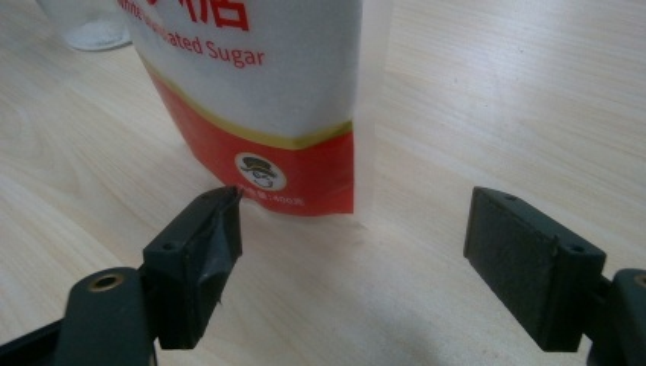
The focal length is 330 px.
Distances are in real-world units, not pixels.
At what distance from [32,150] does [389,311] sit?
0.232m

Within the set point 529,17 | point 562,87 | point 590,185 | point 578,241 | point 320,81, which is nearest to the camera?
point 578,241

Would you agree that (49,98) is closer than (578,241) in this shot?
No

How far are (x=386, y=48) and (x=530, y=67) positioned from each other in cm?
10.2

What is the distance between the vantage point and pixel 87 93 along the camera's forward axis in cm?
24.0

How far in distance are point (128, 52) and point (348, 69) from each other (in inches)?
9.94

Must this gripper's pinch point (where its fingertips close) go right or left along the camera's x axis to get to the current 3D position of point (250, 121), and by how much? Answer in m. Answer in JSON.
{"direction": "left", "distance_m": 0.032}

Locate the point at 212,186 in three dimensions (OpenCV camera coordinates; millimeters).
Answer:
(-59, 2, 178)

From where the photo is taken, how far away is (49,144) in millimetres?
208

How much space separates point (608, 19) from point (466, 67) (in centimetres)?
14.1

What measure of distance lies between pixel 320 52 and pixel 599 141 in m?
0.183

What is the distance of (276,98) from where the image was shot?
9.7cm

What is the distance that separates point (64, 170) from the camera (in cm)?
19.3

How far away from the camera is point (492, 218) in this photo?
87mm

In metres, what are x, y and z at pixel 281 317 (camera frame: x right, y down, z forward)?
(-0.017, 0.054, 0.133)

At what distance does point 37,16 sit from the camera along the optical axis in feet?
1.069

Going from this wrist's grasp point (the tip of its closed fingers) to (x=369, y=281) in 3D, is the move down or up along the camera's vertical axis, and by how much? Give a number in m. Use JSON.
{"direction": "down", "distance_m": 0.035}

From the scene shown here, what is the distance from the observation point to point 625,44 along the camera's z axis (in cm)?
24.0

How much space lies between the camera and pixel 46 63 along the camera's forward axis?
0.271m

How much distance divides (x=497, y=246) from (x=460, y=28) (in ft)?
0.791

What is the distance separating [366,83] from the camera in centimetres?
22.8

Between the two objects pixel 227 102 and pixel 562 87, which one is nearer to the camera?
pixel 227 102

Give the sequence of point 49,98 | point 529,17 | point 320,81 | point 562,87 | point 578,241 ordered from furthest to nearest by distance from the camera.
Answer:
1. point 529,17
2. point 49,98
3. point 562,87
4. point 320,81
5. point 578,241

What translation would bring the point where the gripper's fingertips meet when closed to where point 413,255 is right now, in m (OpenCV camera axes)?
(0.031, 0.025, 0.034)

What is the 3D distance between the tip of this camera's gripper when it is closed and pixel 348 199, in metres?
0.023

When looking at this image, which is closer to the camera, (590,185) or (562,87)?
(590,185)

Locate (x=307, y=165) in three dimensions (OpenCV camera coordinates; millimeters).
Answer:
(-5, -6, 117)
